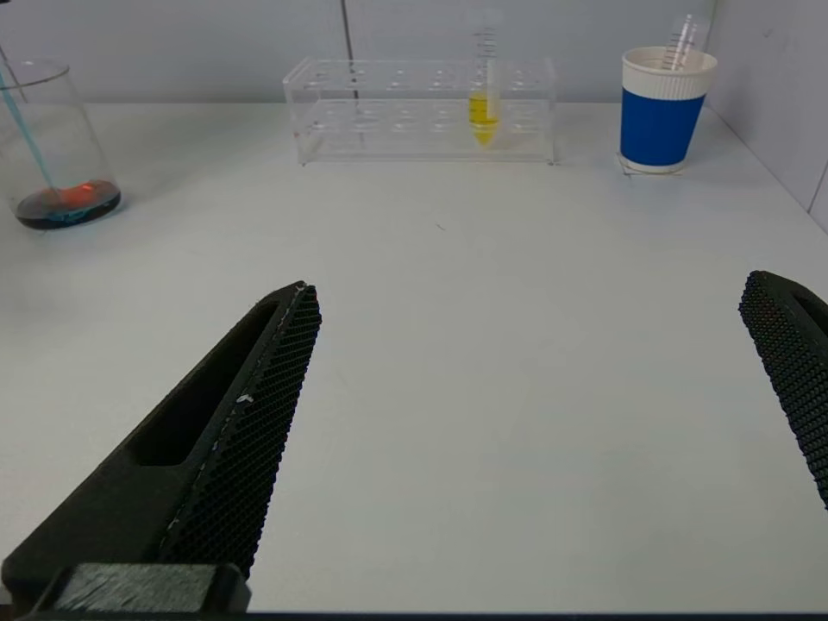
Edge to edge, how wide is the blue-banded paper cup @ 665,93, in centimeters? Best guess: 6.3 cm.
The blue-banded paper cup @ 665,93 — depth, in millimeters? Maybe 450 mm.
